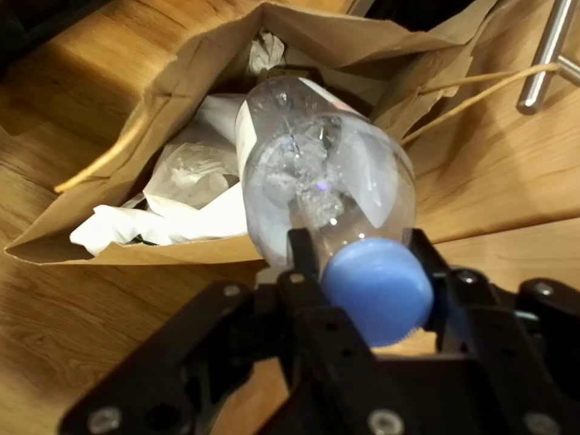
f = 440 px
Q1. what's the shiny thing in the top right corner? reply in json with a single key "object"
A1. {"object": "metal bar handle"}

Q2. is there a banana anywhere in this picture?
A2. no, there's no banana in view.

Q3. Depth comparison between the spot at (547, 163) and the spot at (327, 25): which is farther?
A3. The spot at (327, 25) is the farther one.

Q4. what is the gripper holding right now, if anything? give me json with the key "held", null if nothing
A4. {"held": "clear plastic bottle with a blue cap"}

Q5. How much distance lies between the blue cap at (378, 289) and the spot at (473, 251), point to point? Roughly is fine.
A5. About 6 inches, straight-line.

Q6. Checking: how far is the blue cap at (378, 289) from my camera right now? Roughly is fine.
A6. The depth is 5 inches.

